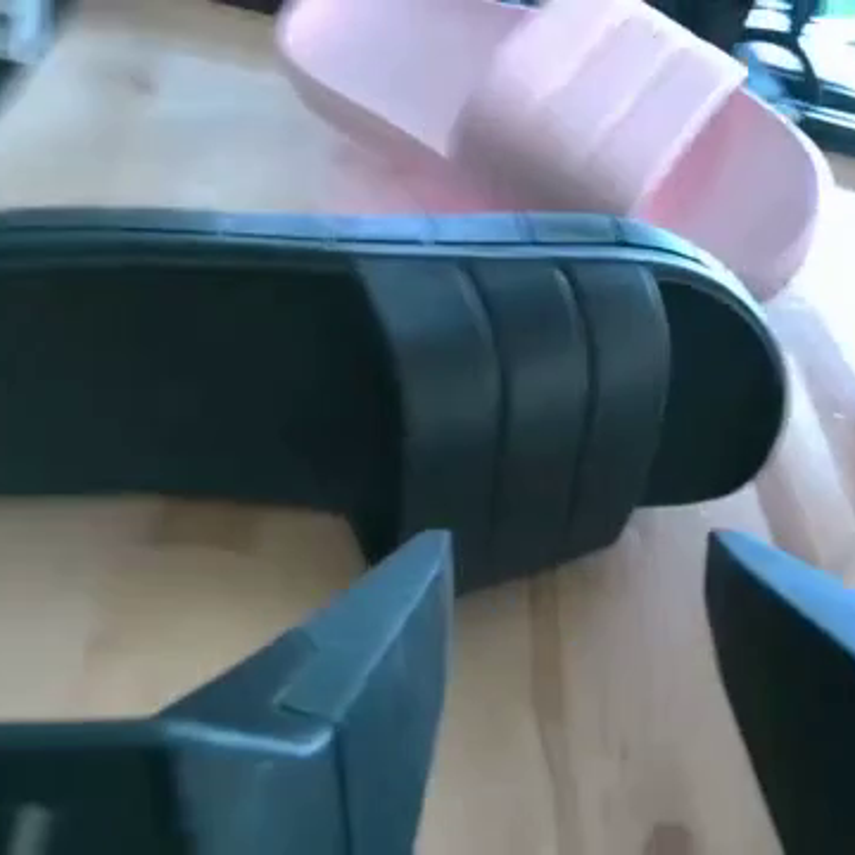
Q: Please estimate the fingertips' distance from the black slide at [314, 383]. Report lengths in inches. Format: JSON
A: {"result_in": 4.8}
